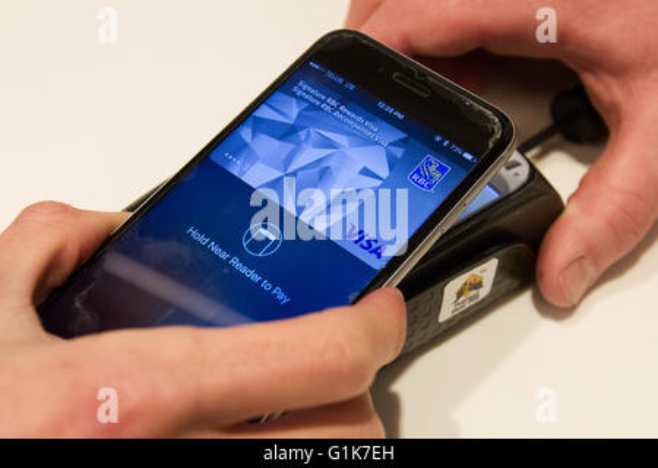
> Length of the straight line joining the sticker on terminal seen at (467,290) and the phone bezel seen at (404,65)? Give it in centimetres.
6.0 cm
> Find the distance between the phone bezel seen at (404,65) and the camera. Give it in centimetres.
26.7 cm
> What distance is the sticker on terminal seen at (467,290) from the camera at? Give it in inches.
10.5 in
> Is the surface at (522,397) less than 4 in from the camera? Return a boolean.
false
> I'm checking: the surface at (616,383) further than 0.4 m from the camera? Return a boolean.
false
